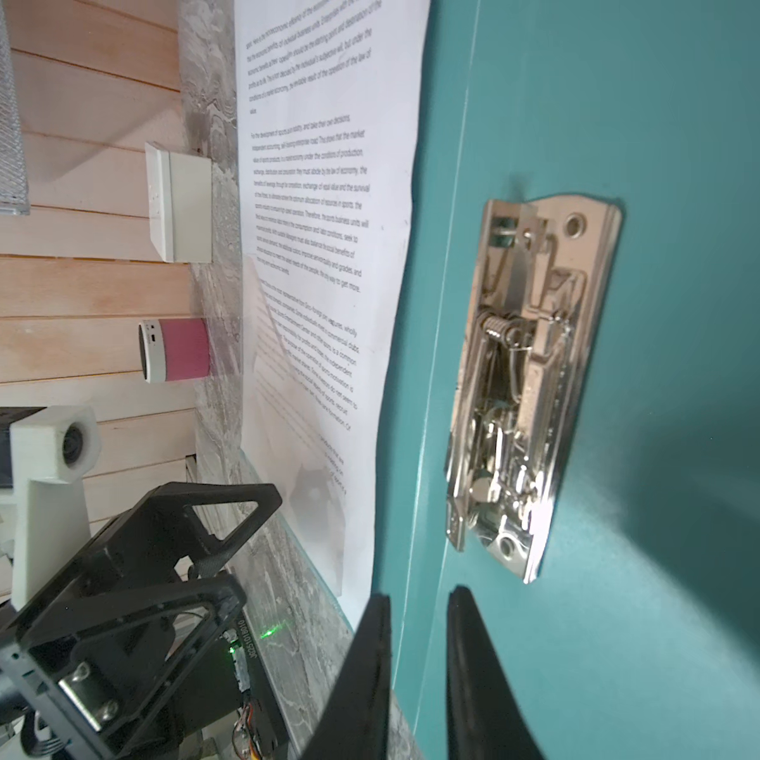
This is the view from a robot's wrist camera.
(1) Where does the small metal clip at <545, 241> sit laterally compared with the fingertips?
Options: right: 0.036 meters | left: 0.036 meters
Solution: right: 0.036 meters
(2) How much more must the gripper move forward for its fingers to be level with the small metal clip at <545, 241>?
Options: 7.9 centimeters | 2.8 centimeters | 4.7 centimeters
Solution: 4.7 centimeters
